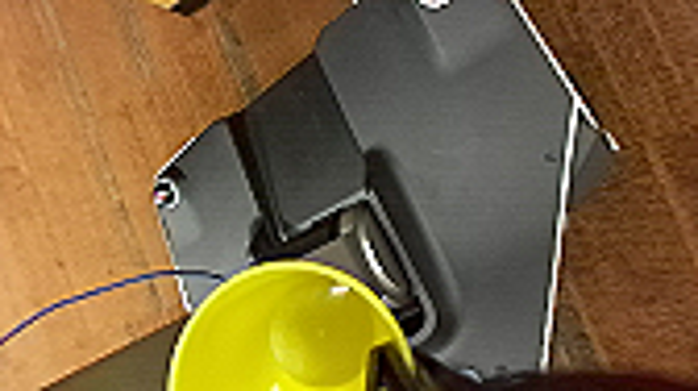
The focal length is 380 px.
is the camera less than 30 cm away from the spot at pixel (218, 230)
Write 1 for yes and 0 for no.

0

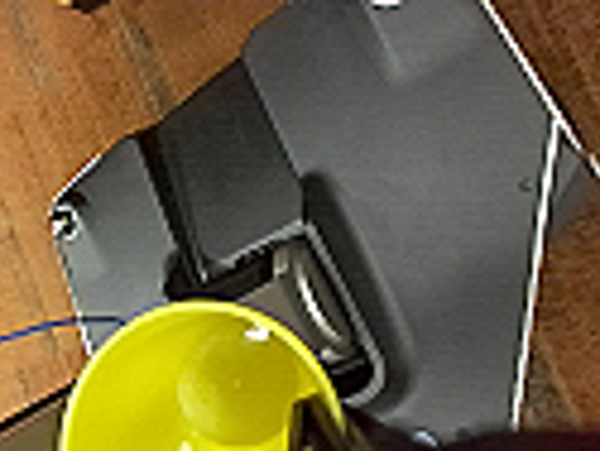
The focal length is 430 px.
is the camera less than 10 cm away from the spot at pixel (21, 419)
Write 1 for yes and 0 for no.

0

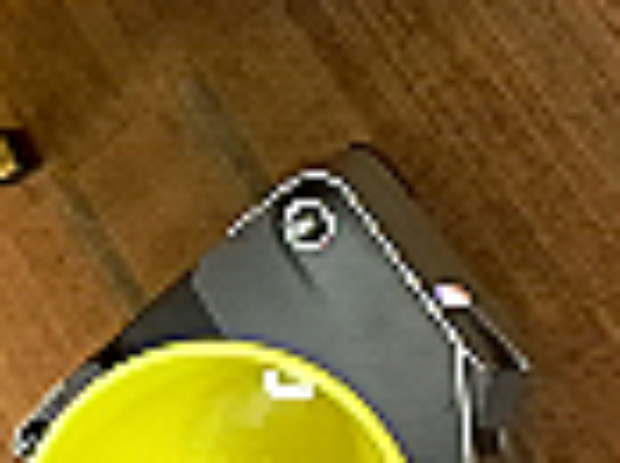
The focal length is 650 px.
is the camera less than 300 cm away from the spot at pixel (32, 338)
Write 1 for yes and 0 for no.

1

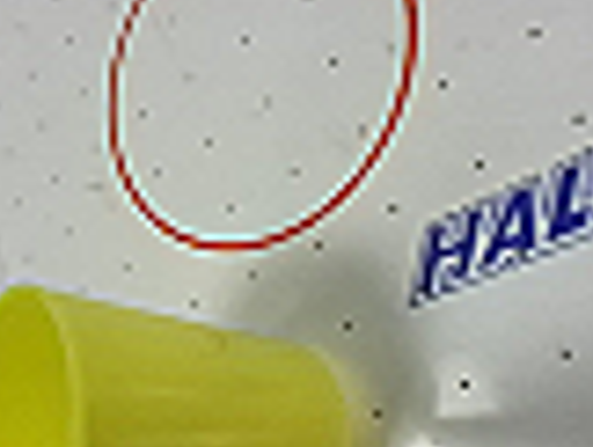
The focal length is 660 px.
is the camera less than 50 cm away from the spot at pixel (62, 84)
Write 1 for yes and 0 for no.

1

